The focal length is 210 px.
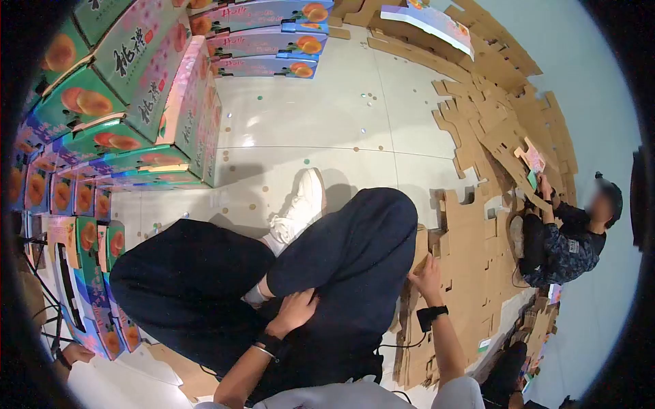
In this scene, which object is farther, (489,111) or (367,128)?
(489,111)

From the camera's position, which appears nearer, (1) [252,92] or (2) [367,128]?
(1) [252,92]

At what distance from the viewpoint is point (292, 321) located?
0.378 metres

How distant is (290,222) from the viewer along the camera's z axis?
46.2 cm

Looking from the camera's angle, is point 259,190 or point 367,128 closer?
point 259,190

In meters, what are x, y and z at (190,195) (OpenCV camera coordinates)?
(-0.371, -0.011, 0.475)

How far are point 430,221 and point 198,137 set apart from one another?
2.332 feet

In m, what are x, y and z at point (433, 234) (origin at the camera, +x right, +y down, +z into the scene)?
(0.346, 0.116, 0.624)

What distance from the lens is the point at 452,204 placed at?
0.643m

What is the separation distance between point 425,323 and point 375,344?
0.145 metres

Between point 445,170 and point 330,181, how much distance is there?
0.462 metres

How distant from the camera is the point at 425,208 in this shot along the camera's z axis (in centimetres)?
65.6

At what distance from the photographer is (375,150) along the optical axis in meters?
0.636

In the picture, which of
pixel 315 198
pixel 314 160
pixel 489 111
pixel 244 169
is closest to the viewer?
pixel 315 198

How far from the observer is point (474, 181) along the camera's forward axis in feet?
2.491

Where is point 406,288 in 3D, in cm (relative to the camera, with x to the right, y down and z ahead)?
(23.7, 27.0, 56.2)

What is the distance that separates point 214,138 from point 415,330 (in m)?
0.814

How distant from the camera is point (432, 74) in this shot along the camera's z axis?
0.804m

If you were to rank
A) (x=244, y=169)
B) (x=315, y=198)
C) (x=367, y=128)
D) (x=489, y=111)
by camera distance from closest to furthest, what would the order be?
(x=315, y=198) → (x=244, y=169) → (x=367, y=128) → (x=489, y=111)

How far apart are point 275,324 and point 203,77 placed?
529 mm

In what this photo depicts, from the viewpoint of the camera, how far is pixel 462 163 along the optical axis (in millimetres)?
747

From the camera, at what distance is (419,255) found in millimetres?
576

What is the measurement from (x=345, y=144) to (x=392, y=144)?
169mm
